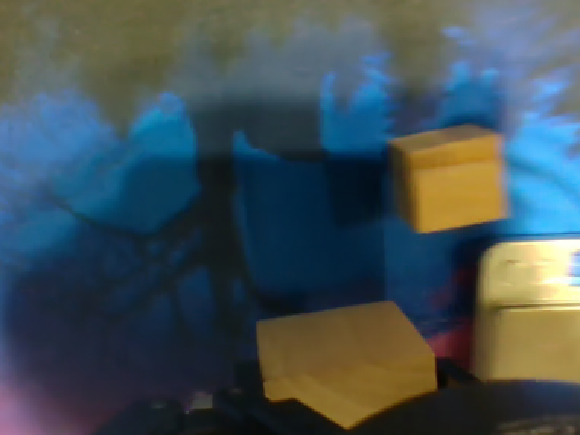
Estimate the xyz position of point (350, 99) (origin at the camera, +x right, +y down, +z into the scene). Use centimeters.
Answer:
(2.2, -4.3, 25.6)

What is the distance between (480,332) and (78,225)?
0.528 feet

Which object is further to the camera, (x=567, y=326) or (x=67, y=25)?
(x=567, y=326)

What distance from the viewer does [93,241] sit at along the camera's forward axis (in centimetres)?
26.1

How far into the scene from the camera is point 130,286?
0.27 metres

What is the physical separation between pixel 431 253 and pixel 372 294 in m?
0.03

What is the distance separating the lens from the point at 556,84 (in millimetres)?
262

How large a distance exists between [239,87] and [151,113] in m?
0.03

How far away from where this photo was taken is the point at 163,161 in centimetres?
25.6

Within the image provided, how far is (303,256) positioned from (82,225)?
8.6 centimetres

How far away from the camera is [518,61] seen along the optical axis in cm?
25.8

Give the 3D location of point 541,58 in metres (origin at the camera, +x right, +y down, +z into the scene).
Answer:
(0.090, -0.058, 0.259)

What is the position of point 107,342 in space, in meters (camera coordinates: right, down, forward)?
(-0.073, 0.051, 0.272)

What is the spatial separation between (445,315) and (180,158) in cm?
12.2

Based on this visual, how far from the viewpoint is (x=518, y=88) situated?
0.856 ft

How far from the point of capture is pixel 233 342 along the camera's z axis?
0.28m

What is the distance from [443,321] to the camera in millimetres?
282

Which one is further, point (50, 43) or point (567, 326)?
point (567, 326)

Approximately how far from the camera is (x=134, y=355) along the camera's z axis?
0.27 metres

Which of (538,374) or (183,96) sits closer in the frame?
(183,96)
